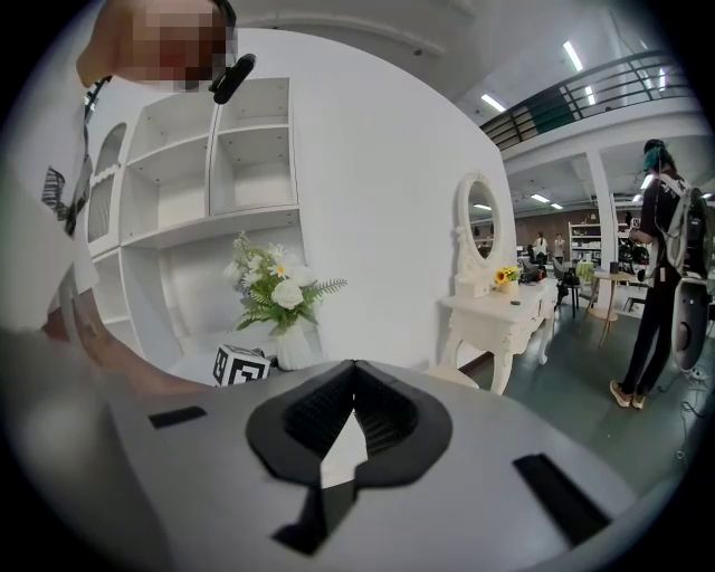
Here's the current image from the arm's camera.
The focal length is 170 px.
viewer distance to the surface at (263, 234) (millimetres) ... 691
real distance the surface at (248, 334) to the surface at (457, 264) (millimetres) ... 1297
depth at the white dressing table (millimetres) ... 756
